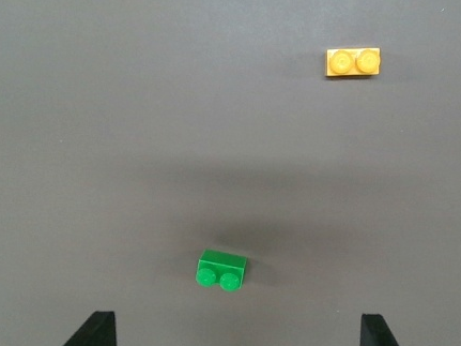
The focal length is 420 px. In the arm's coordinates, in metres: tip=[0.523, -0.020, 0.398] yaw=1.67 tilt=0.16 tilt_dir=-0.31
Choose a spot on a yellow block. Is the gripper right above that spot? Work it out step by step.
Yellow block: pixel (344, 61)
Spot straight below the gripper: (277, 141)
Error right in the picture ≈ 0.082 m
Error up in the picture ≈ 0.102 m
Picture right, in the arm's axes = (cos(yaw), sin(yaw)) = (cos(1.67), sin(1.67)) = (-0.099, 0.995)
Picture up, in the arm's axes = (-sin(yaw), cos(yaw)) = (-0.995, -0.099)
Move = error right × picture right + error up × picture up = 0.082 × (-0.099, 0.995) + 0.102 × (-0.995, -0.099) = (-0.110, 0.071) m
New position = tip + move = (0.523, -0.020) + (-0.110, 0.071) = (0.413, 0.051) m
Length of the move = √((-0.110)² + 0.071²) = 0.131 m
Lined up (within 0.02 m)? 0.131 ≥ 0.02, so no
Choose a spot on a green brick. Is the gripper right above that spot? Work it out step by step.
Green brick: pixel (221, 268)
Spot straight below the gripper: (277, 141)
Error right in the picture ≈ -0.076 m
Error up in the picture ≈ -0.164 m
Picture right, in the arm's axes = (cos(yaw), sin(yaw)) = (cos(1.67), sin(1.67)) = (-0.099, 0.995)
Picture up, in the arm's axes = (-sin(yaw), cos(yaw)) = (-0.995, -0.099)
Move = error right × picture right + error up × picture up = -0.076 × (-0.099, 0.995) + (-0.164) × (-0.995, -0.099) = (0.171, -0.059) m
New position = tip + move = (0.523, -0.020) + (0.171, -0.059) = (0.694, -0.079) m
Length of the move = √(0.171² + (-0.059)²) = 0.181 m
Lined up (within 0.02 m)? 0.181 ≥ 0.02, so no
